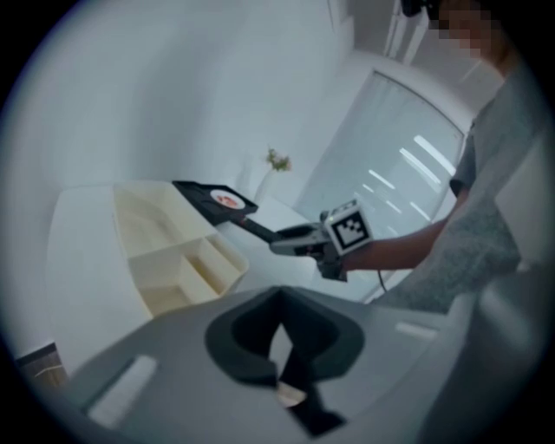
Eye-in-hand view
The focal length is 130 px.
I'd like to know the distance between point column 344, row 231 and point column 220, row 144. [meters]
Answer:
Approx. 0.593 m.
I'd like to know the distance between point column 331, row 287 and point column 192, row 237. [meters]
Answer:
Approx. 1.205 m.
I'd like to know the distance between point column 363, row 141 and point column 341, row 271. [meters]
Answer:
Approx. 1.086 m.
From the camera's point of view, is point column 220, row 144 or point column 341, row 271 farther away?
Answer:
Point column 220, row 144.
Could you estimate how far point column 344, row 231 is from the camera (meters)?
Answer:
Approx. 0.196 m.
